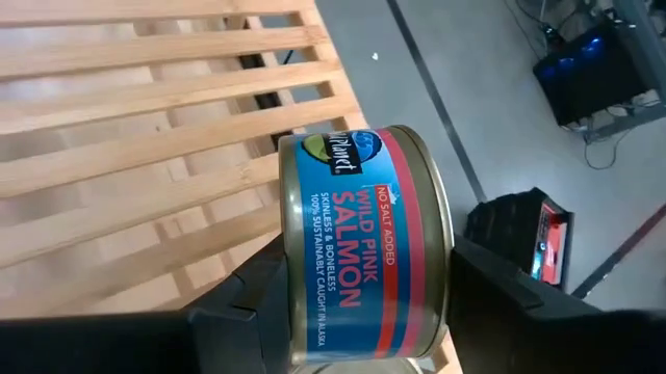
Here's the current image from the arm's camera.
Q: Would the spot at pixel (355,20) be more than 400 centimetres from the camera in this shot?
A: No
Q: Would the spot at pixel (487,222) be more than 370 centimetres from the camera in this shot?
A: No
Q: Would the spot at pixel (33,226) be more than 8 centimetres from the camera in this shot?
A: Yes
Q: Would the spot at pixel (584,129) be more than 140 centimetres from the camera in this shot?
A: Yes
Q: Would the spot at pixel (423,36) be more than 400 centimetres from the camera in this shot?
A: No
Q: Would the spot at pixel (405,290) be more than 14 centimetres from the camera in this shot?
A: No
